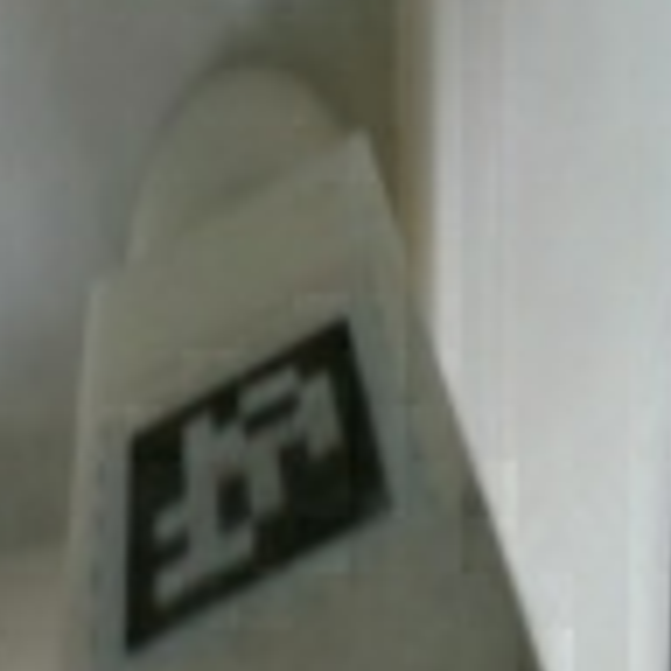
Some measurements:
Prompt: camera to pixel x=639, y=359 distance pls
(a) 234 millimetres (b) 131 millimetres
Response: b

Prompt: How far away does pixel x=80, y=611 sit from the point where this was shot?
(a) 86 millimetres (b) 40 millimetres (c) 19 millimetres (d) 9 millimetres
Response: a

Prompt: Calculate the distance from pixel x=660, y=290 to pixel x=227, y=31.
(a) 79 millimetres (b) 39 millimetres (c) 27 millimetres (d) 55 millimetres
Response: d

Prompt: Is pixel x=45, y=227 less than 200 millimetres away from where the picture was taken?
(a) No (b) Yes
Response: b

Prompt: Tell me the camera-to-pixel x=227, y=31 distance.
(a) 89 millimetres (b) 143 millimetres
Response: b

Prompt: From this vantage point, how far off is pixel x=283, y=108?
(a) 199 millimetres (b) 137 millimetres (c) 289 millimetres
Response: b

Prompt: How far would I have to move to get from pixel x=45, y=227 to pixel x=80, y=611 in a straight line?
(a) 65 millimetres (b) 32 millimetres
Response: a

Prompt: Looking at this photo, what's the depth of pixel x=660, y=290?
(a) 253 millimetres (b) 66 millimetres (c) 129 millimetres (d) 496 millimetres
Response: c

